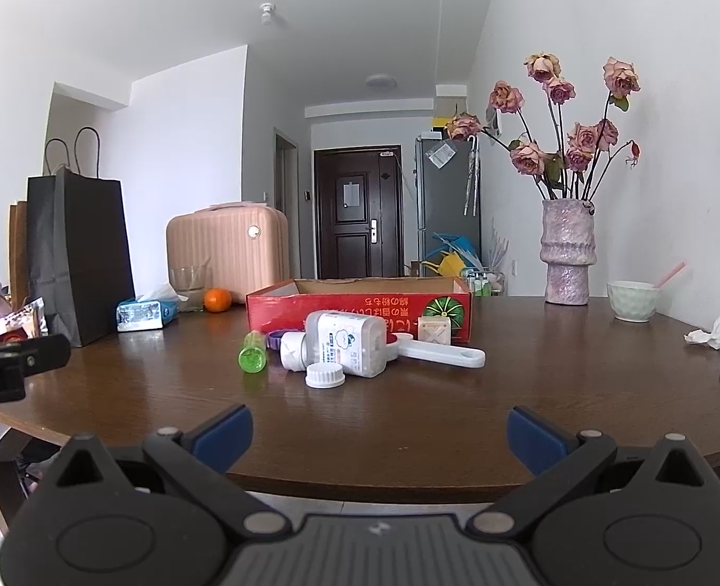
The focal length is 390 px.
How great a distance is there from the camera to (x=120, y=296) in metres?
0.728

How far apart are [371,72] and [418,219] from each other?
176.1 centimetres

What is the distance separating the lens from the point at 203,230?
90.2cm

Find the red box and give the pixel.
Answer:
(358, 305)

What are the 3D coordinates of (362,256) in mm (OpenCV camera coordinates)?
(30, -494, 5251)

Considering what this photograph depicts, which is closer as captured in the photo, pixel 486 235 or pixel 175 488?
pixel 175 488

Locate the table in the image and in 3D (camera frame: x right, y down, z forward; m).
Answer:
[563, 357], at (0.258, 0.080, 0.443)

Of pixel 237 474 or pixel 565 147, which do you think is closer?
pixel 237 474

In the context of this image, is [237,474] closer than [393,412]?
Yes

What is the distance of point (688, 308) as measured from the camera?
0.565 m

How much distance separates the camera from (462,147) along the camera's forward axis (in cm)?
324.3

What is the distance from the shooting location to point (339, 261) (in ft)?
17.376

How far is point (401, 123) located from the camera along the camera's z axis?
4912 millimetres

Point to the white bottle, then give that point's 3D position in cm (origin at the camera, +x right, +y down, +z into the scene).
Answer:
(346, 344), at (-1.5, 5.4, 41.2)

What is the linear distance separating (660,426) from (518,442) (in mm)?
246

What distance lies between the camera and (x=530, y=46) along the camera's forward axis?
56.10 inches

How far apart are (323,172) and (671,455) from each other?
17.803 feet

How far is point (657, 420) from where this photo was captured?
253mm

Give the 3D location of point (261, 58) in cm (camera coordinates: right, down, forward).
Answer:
(-97.7, -227.4, 320.0)

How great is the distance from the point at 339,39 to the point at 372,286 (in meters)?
3.133
